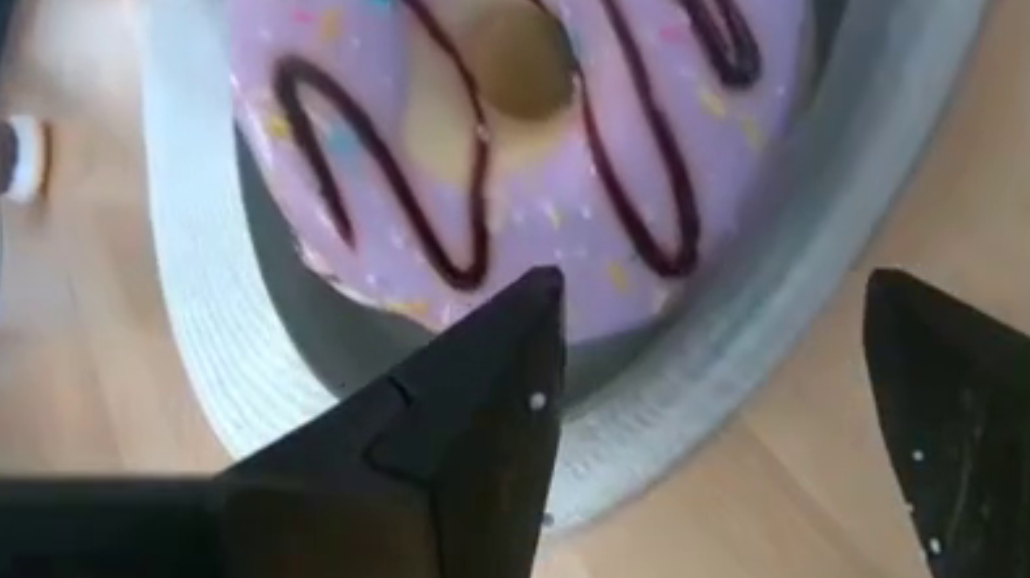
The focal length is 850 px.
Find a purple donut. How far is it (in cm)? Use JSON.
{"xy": [518, 3], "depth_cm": 10.9}
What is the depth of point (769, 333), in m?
0.134
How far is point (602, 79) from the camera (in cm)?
10.6
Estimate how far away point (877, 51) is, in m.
0.123
